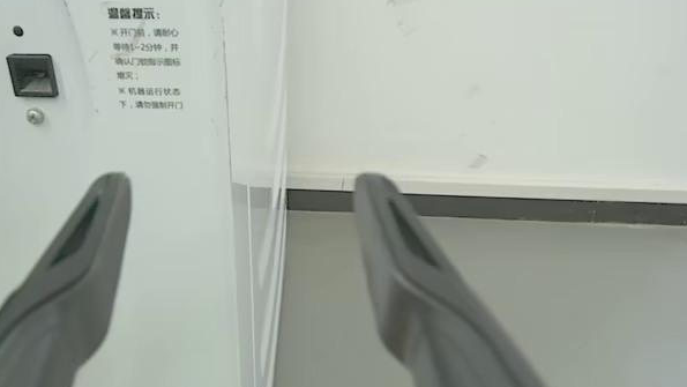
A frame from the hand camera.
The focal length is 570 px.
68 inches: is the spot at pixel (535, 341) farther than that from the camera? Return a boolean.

False

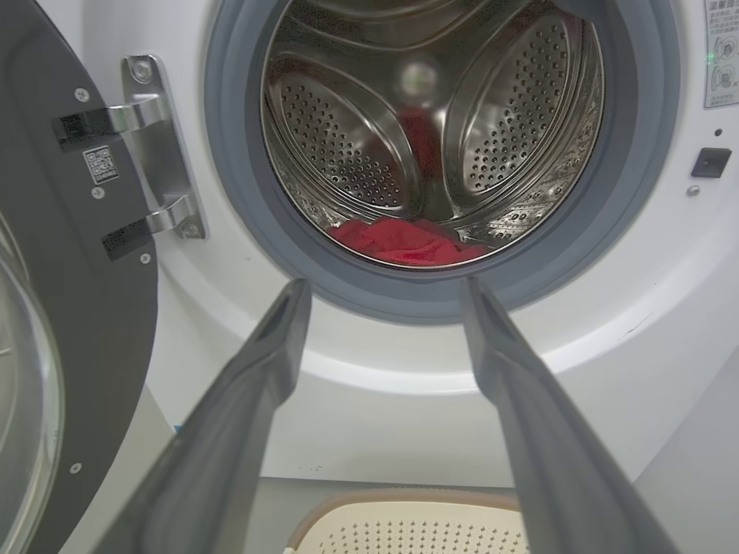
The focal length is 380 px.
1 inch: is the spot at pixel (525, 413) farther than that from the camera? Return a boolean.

True

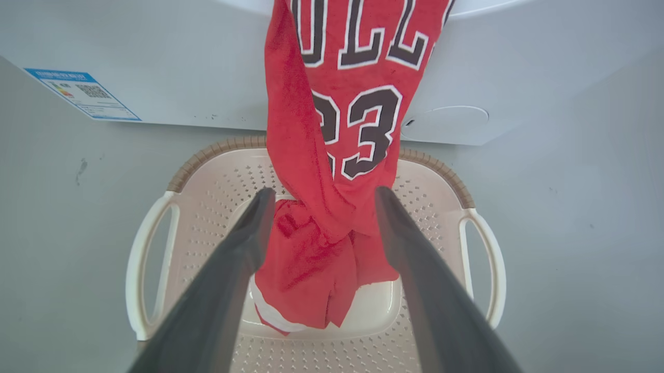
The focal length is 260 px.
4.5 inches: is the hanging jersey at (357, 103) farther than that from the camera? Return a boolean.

True

